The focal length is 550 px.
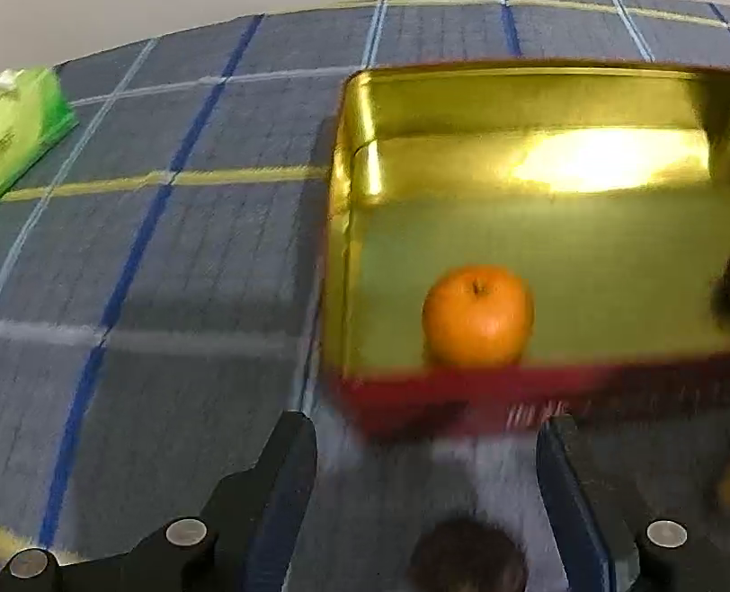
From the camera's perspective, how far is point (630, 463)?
18.2cm

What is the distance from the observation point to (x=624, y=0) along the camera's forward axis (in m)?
0.40

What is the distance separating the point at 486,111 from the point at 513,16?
0.567 feet

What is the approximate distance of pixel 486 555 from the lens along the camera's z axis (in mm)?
149

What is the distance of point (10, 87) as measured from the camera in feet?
1.05

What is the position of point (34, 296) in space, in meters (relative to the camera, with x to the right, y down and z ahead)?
(-0.189, 0.001, 0.275)

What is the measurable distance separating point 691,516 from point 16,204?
1.402 feet

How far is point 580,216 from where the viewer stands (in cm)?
25.6

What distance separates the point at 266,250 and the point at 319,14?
0.878 feet

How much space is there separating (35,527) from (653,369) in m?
0.25

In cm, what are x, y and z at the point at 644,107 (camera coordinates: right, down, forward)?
(15.7, -10.8, 27.2)

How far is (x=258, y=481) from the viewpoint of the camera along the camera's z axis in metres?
0.09

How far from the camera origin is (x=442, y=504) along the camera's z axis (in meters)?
0.19

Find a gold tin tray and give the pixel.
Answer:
(342, 215)

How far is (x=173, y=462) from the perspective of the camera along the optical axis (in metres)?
0.21

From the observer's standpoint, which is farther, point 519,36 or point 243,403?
point 519,36

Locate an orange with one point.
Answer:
(477, 315)

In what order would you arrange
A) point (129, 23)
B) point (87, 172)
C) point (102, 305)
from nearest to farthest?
point (102, 305) < point (87, 172) < point (129, 23)

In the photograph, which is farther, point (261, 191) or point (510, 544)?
point (261, 191)
